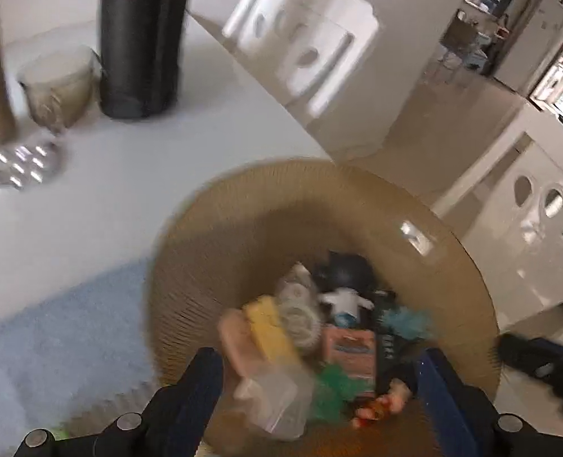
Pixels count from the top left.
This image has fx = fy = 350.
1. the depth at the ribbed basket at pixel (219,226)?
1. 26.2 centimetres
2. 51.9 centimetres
1. 26.2 centimetres
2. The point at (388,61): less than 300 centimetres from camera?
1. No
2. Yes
2. Yes
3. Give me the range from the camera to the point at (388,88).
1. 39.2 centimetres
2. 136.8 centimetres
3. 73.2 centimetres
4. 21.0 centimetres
2. 136.8 centimetres
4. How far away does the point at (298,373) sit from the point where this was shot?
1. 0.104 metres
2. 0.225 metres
2. 0.225 metres
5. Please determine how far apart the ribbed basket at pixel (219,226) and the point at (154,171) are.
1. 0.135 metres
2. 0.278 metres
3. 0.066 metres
1. 0.135 metres
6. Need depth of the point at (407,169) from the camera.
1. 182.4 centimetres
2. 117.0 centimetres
1. 182.4 centimetres
